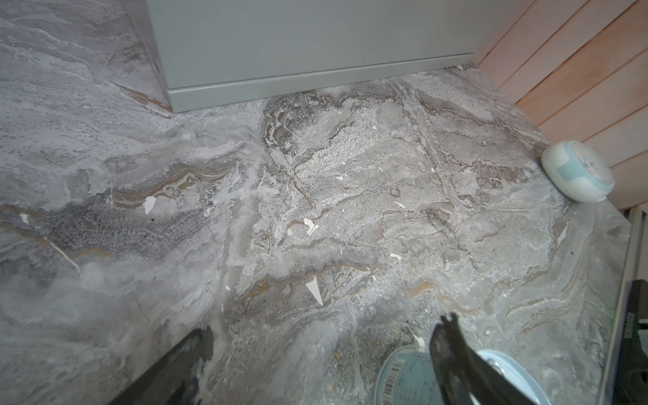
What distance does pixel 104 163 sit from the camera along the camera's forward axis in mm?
162

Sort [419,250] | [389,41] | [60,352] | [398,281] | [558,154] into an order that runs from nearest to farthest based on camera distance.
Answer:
[60,352], [398,281], [419,250], [389,41], [558,154]

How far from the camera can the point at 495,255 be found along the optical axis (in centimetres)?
24.8

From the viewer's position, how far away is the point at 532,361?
0.672 ft

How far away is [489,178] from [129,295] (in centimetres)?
39.8

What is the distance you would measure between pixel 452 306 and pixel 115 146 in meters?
0.30

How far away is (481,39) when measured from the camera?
410 millimetres

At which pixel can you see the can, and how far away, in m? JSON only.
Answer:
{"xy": [407, 379], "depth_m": 0.135}

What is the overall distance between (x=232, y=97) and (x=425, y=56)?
0.31 m

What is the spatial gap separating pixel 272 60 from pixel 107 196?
0.544 feet

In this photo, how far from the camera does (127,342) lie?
0.414 ft

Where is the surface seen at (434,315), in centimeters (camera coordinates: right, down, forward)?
(10.0, 8.5, 19.4)

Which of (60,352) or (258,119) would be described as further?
(258,119)

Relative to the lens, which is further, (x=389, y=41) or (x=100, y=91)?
(x=389, y=41)

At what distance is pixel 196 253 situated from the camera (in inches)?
6.16

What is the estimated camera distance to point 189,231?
0.528ft

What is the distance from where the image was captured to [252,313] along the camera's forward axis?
5.97 inches

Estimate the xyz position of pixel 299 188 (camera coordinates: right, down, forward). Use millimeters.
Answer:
(-16, -17, 205)
